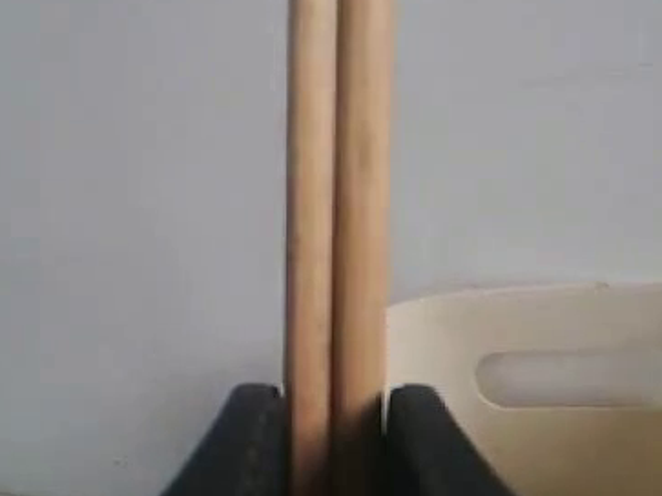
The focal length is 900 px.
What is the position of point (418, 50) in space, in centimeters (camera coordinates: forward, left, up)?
(30.7, -3.0, 6.8)

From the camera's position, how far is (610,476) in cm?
35.0

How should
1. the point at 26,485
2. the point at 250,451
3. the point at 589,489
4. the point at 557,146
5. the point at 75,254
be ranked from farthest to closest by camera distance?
the point at 26,485 → the point at 75,254 → the point at 589,489 → the point at 557,146 → the point at 250,451

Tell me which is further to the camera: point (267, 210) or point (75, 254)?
point (75, 254)

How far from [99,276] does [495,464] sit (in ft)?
0.683

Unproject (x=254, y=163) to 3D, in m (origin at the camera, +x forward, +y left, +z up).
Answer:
(0.366, 0.031, 0.035)

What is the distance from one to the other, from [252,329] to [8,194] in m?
0.141

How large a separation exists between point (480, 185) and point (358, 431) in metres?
0.230

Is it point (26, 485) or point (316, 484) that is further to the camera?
point (26, 485)

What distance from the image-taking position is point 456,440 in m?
0.101

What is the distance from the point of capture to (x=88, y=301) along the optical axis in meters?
0.456

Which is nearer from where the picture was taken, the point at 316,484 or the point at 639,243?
the point at 316,484

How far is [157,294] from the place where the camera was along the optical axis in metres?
0.432

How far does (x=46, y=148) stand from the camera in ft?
1.361

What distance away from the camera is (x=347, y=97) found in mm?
98

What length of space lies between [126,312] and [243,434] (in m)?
0.360

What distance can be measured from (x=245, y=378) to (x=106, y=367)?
0.088 metres

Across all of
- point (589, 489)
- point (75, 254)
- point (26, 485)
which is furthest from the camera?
point (26, 485)

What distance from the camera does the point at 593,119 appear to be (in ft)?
0.960

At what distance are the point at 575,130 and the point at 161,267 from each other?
20.9 centimetres

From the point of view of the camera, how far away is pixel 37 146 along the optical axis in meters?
0.416

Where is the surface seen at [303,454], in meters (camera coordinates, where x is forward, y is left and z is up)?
(0.104, 0.003, -0.023)

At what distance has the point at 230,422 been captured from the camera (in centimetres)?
10.4
